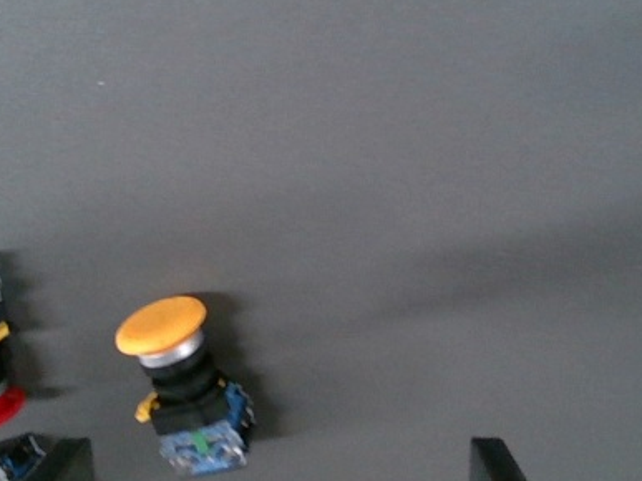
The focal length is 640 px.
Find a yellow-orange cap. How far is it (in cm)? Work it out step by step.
Location: (168, 322)
Endpoints: (117, 343), (205, 308)
Span in pixels = sqrt((205 - 117)^2 + (343 - 308)^2) = 95 px
Real span: about 3.9 cm
Distance = focal length * real span / span in pixels = 640 * 3.9 / 95 = 26.3 cm
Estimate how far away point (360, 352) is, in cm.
29.1
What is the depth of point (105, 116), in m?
0.26
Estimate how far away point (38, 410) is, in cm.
32.1
